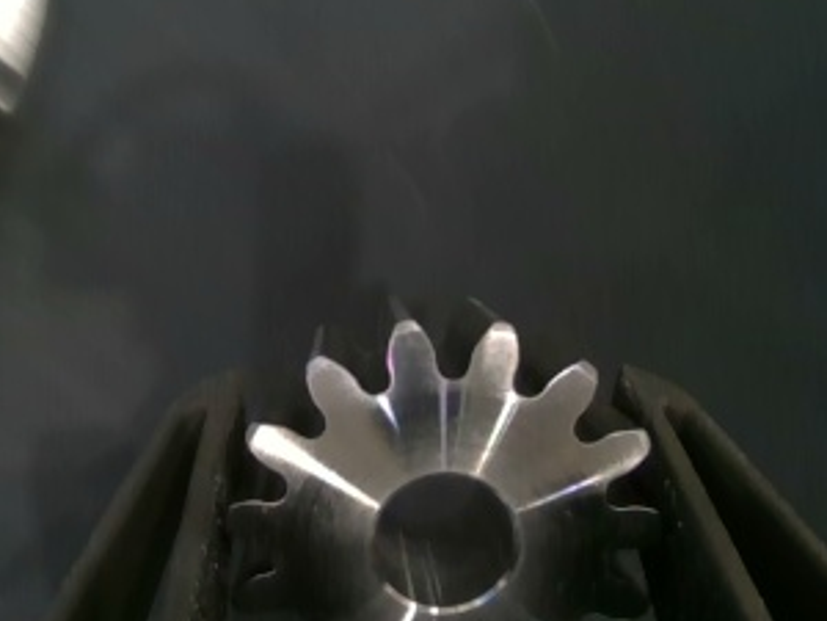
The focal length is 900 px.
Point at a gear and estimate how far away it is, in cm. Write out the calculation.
Position in the image: (436, 534)
Edges: (232, 521), (643, 533)
Span in pixels = √((643 - 232)² + (533 - 521)²) = 411 px
Actual span ≈ 4.6 cm
Distance = focal length · actual span / span in pixels = 900 · 4.6 / 411 = 10.1 cm
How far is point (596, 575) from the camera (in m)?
0.101
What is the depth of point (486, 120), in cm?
17.8
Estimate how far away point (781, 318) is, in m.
0.195
